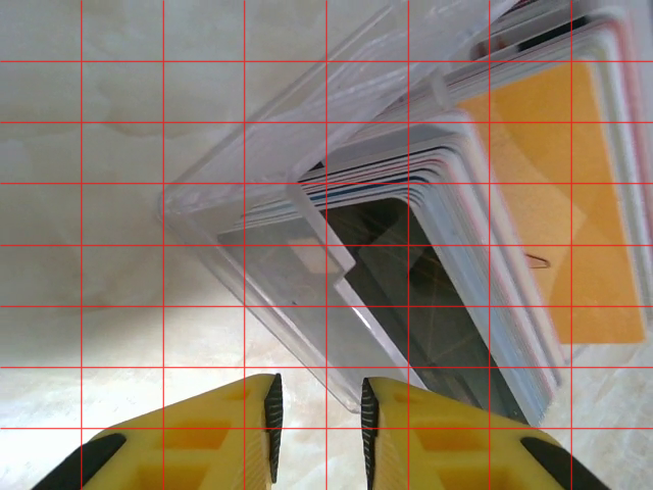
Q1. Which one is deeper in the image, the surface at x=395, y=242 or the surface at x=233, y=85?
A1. the surface at x=233, y=85

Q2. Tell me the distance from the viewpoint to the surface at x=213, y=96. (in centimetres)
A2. 10.3 centimeters

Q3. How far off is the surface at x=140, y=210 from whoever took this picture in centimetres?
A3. 10.0 centimeters

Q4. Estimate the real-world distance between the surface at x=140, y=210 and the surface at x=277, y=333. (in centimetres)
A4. 5.5 centimeters

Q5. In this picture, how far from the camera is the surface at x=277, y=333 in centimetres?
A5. 12.7 centimeters

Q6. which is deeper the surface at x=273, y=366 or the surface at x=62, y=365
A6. the surface at x=273, y=366

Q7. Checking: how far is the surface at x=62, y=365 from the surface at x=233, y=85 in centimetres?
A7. 8.3 centimeters

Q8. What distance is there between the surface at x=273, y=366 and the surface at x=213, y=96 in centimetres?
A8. 8.3 centimeters

